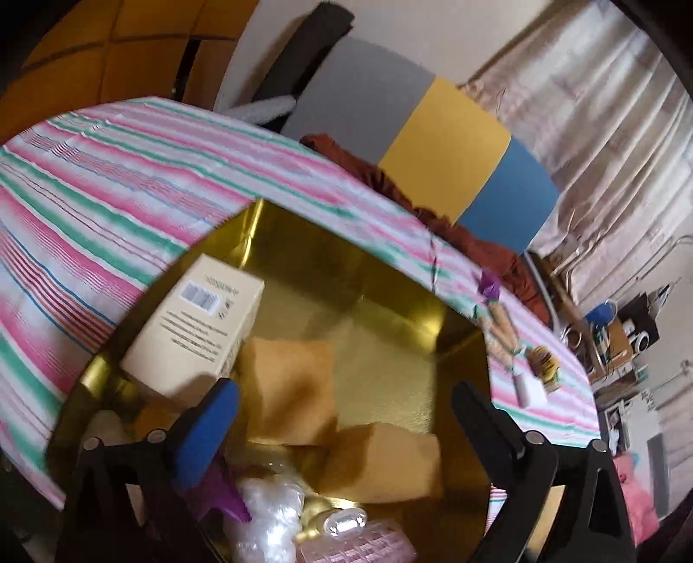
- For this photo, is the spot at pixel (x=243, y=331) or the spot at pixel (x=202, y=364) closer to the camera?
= spot at pixel (x=202, y=364)
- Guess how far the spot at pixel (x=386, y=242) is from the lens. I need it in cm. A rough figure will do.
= 37
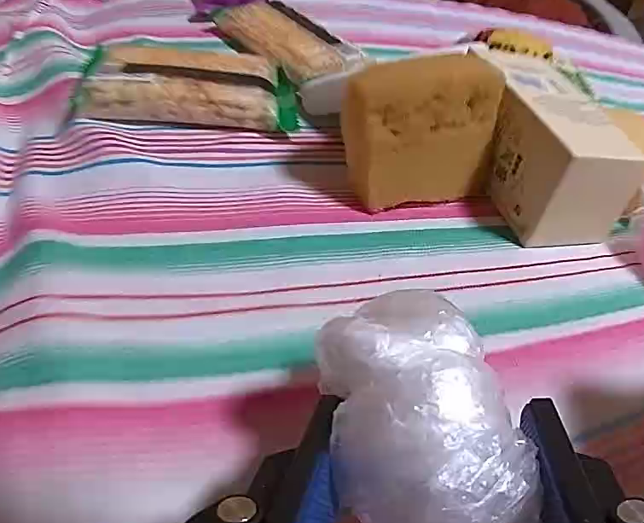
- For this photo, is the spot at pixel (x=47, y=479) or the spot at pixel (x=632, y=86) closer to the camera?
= spot at pixel (x=47, y=479)
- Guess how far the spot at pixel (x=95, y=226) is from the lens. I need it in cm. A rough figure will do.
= 19
